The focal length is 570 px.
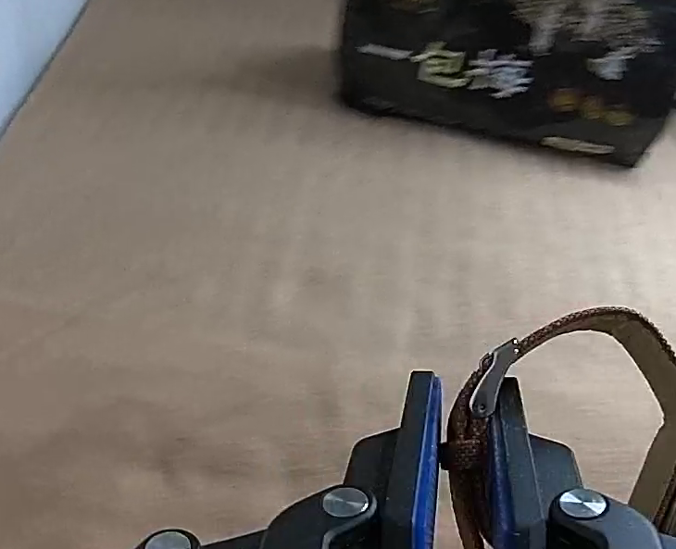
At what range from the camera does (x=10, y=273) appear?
0.301 metres

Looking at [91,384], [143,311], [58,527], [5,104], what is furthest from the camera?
[5,104]

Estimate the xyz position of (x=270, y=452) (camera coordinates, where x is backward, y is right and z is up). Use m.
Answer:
(-0.255, -0.033, -0.081)

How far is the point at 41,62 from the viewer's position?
0.416 m

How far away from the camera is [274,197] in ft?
1.128

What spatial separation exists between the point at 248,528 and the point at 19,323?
6.56 inches

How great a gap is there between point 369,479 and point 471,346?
0.213 meters

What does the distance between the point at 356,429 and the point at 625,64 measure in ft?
0.936

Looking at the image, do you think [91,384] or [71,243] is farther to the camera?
[71,243]

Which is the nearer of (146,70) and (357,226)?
(357,226)

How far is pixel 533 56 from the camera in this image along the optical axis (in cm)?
34.0

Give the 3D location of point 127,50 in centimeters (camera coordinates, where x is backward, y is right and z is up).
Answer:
(-42.7, -18.2, 17.9)

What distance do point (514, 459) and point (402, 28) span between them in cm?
32.2

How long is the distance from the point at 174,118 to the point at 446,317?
9.17 inches

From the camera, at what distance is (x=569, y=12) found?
0.313m

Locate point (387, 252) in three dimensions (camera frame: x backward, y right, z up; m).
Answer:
(-0.324, 0.028, 0.013)

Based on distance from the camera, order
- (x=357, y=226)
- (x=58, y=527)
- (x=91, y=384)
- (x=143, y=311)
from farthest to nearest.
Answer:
(x=357, y=226), (x=143, y=311), (x=91, y=384), (x=58, y=527)

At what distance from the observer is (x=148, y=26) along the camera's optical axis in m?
0.444

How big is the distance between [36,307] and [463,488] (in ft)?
0.884

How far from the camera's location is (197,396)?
10.59 inches

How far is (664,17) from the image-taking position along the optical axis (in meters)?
0.297

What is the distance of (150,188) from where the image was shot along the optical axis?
0.343 m
